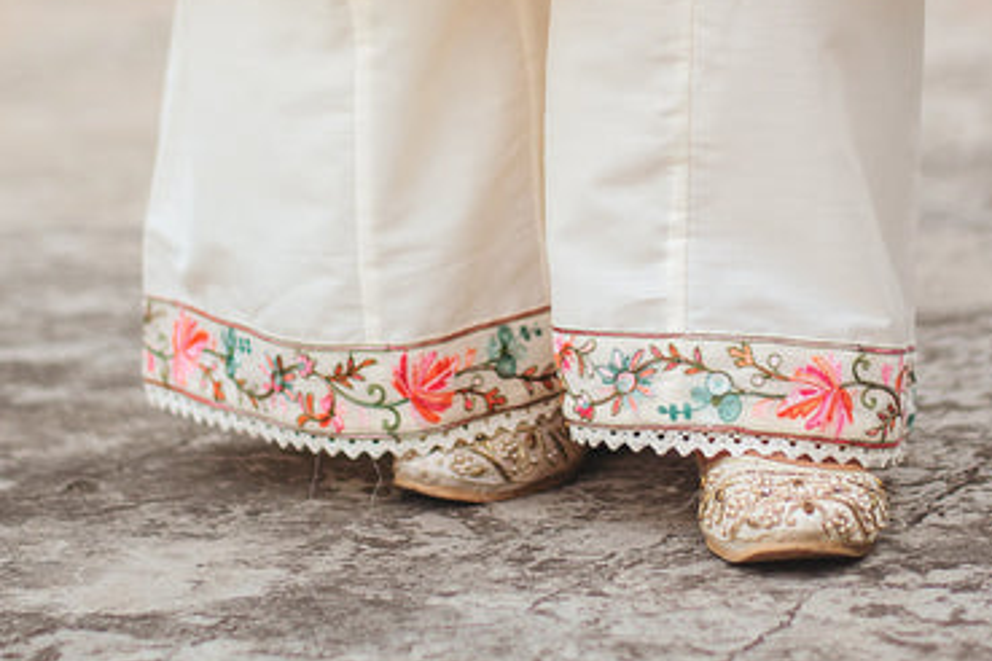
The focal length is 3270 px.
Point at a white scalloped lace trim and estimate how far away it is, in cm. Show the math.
Location: (348, 444)
Endpoints: (149, 401), (557, 412)
Span in the image = √((557 - 149)² + (412 - 401)²) = 408 px
Physical span ≈ 22.5 cm
Depth = focal length · physical span / span in the image = 3270 · 22.5 / 408 = 180.3 cm
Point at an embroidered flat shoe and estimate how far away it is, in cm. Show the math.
Location: (493, 463)
Endpoints: (393, 479), (584, 450)
Span in the image = √((584 - 393)² + (479 - 450)²) = 193 px
Physical span ≈ 10.5 cm
Depth = focal length · physical span / span in the image = 3270 · 10.5 / 193 = 177.9 cm
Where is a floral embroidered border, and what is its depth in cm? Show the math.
Location: (348, 377)
Endpoints: (149, 366), (557, 388)
Span in the image = √((557 - 149)² + (388 - 366)²) = 409 px
Physical span ≈ 22.1 cm
Depth = focal length · physical span / span in the image = 3270 · 22.1 / 409 = 176.7 cm
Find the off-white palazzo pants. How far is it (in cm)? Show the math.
Location: (549, 167)
Endpoints: (151, 200), (915, 141)
Span in the image = √((915 - 151)² + (200 - 141)²) = 766 px
Physical span ≈ 40.3 cm
Depth = focal length · physical span / span in the image = 3270 · 40.3 / 766 = 172.0 cm
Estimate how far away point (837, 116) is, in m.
1.670
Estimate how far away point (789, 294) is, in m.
1.663
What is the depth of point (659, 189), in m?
1.672
